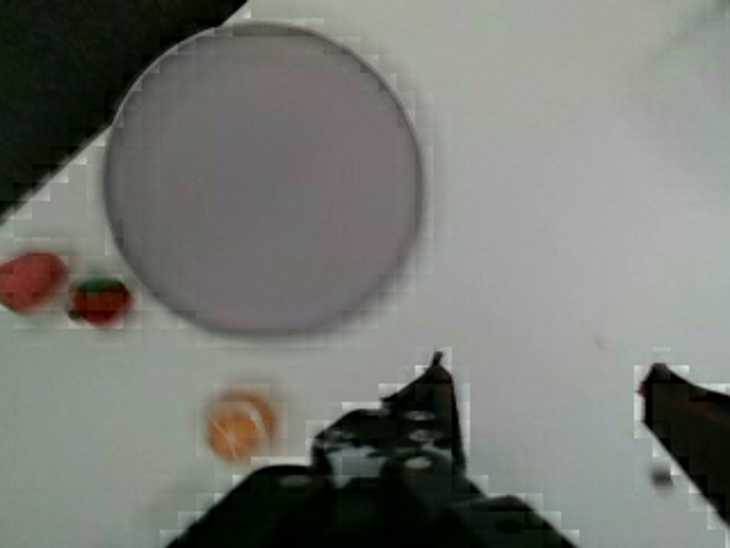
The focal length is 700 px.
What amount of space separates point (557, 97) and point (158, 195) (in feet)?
1.063

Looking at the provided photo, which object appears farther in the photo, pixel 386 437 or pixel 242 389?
pixel 242 389

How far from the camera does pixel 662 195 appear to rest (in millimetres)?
552

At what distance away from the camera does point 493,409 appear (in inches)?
21.74

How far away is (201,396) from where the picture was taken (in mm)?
563

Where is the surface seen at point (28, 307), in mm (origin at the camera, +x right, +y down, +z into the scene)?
(-255, 25, 558)

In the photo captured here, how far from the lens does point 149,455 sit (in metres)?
0.564

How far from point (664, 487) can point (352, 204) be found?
1.094ft

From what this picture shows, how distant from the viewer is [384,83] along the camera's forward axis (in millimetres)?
556

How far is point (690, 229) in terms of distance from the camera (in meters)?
0.550

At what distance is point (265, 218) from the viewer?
1.835 feet

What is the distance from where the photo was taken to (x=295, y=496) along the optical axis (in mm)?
101

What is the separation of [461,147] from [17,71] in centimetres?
105.9

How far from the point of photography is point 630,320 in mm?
550

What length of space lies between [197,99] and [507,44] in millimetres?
248

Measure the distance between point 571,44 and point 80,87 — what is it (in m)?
1.029

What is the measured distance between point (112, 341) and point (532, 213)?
345 mm

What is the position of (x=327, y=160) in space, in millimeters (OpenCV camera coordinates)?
(-30, -89, 558)

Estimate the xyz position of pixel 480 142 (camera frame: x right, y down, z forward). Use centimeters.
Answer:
(9.2, -10.5, 55.8)

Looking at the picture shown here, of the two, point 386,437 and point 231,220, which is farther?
point 231,220
